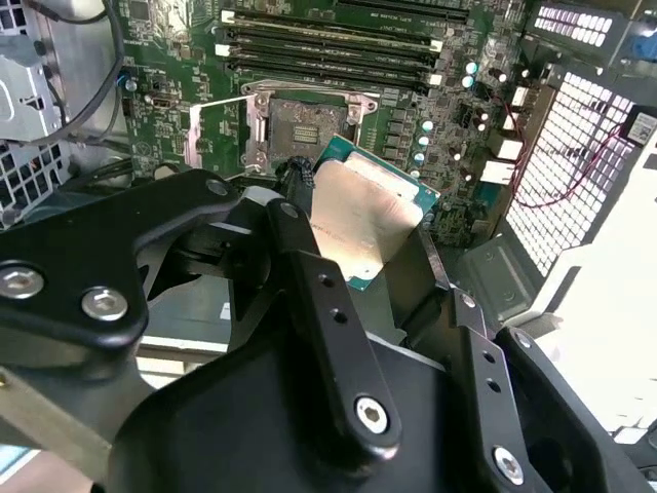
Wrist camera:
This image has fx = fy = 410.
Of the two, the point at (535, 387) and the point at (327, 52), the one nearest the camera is the point at (535, 387).
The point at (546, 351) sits 247 mm from the camera.
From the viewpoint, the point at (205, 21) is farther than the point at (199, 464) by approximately 228 mm.
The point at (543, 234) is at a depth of 265 mm.
